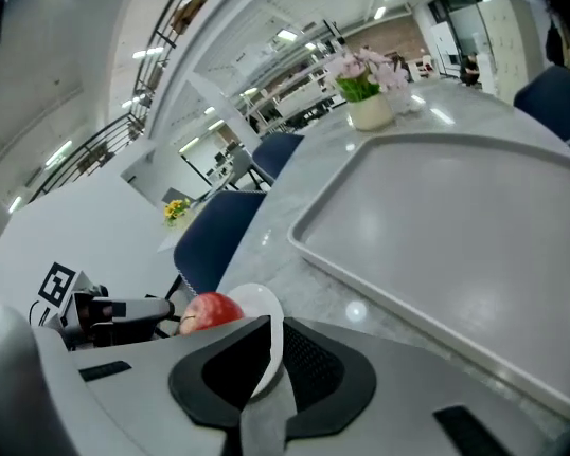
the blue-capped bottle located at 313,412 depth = not in view
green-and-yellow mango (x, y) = can't see any green-and-yellow mango
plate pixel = 260,304
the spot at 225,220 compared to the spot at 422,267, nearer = the spot at 422,267
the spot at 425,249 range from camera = 13cm
